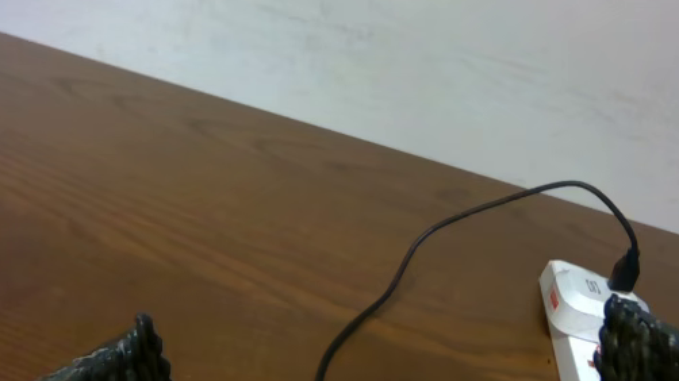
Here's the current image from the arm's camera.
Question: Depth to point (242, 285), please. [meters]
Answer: Depth: 0.346m.

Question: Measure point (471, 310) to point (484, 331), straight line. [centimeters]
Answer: It's about 2.4cm.

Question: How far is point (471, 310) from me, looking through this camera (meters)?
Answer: Its depth is about 0.363m.

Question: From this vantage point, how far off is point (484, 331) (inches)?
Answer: Looks like 13.5in.

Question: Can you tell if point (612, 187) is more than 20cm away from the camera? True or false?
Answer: true

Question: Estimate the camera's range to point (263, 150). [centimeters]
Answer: About 55.1cm from the camera.

